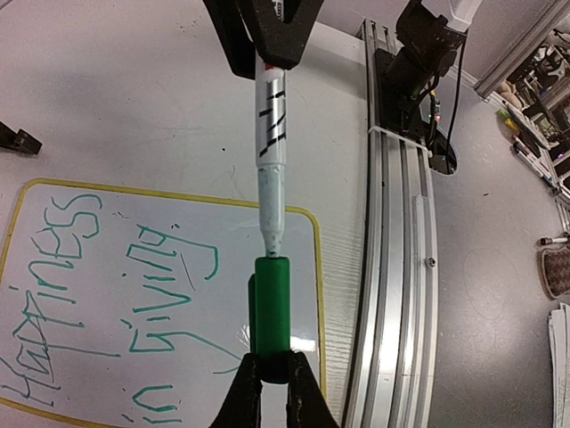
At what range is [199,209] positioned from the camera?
0.271 metres

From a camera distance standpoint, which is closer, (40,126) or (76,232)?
(76,232)

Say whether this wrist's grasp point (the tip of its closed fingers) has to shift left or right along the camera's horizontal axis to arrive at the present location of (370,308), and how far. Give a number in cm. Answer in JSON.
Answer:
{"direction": "right", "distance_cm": 8.6}

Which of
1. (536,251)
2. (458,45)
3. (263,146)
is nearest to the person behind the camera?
(263,146)

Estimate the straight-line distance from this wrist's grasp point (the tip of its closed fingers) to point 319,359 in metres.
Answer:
0.170

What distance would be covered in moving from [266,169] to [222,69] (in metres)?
0.323

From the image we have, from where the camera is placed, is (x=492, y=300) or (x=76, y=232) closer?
(x=76, y=232)

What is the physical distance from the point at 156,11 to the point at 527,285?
0.719 m

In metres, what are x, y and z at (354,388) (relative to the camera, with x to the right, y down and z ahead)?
(0.068, 0.160, 0.233)

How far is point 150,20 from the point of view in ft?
1.233

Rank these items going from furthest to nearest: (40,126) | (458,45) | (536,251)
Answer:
(536,251) > (458,45) > (40,126)

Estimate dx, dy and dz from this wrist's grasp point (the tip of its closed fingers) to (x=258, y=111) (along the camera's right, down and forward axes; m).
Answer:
(-0.006, -0.083, 0.001)

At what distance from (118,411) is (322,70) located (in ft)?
1.554

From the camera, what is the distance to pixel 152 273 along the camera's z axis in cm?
23.4

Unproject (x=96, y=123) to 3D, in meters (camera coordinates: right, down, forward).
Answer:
(-0.195, -0.092, 0.279)

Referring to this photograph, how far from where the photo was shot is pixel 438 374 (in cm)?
24.9

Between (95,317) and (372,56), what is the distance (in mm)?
533

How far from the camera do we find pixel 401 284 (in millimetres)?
284

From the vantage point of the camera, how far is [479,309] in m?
0.296

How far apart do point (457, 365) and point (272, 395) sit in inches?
7.98

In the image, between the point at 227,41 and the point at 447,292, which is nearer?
the point at 227,41

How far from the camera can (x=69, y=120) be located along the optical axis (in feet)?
0.888

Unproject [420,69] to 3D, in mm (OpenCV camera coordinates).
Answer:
(198, -191, 357)

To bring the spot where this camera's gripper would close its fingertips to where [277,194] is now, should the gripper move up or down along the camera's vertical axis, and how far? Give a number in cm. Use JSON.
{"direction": "up", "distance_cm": 5.6}

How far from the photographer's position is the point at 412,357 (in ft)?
0.826

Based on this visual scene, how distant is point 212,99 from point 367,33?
0.361 meters

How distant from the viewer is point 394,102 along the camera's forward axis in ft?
1.305
